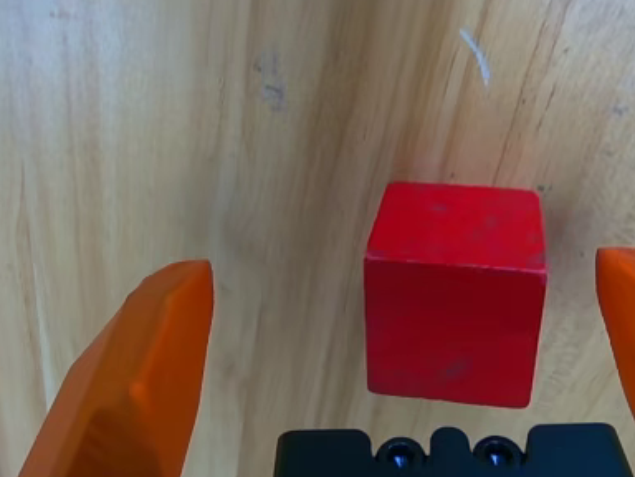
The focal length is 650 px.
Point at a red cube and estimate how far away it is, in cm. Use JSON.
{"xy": [457, 257], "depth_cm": 14.1}
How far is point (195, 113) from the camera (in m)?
0.177
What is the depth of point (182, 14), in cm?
16.3
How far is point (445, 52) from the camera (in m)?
0.157
